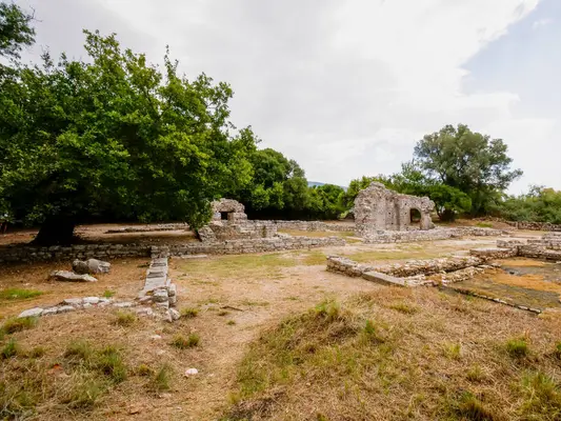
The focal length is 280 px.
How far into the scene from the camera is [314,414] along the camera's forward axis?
2360 millimetres

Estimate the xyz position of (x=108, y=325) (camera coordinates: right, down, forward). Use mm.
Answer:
(-2441, 1645, 4161)

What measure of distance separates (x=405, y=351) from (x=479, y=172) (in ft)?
127

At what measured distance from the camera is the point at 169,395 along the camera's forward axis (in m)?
2.94

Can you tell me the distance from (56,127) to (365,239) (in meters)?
14.9

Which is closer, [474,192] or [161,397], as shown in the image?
[161,397]

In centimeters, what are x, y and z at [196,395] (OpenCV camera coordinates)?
(-86, 191, 296)

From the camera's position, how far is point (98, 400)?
2.72 m

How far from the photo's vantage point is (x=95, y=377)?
2976mm

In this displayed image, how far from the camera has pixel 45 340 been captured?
3.57 m

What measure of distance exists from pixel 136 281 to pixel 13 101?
6.95 metres

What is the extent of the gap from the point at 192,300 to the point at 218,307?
2.59ft

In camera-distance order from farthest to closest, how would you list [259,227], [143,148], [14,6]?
[259,227] > [143,148] > [14,6]

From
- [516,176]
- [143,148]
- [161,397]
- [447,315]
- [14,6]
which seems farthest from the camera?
[516,176]

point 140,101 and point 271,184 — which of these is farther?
point 271,184

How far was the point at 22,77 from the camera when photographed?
372 inches

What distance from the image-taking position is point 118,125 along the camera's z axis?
375 inches

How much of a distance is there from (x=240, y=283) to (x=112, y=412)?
489 cm

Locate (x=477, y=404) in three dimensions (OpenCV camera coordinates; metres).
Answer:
(1.59, 1.56, 2.19)

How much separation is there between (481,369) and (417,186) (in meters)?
33.8

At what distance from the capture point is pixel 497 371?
260 centimetres

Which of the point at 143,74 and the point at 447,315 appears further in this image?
the point at 143,74

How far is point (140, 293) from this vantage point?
5863 millimetres
